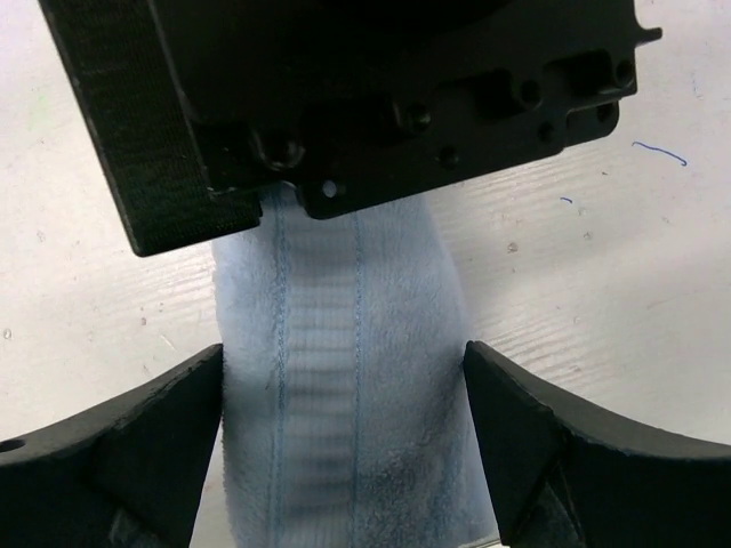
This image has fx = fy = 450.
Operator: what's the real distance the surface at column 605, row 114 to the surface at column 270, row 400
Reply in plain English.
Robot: The distance from the surface at column 605, row 114 to the surface at column 270, row 400 is 0.109 m.
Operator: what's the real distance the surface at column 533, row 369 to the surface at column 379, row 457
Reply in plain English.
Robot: The distance from the surface at column 533, row 369 to the surface at column 379, row 457 is 0.087 m.
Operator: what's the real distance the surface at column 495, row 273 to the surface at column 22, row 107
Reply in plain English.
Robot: The distance from the surface at column 495, row 273 to the surface at column 22, row 107 is 0.230 m.
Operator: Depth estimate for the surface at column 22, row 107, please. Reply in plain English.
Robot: The surface at column 22, row 107 sits 0.206 m from the camera.
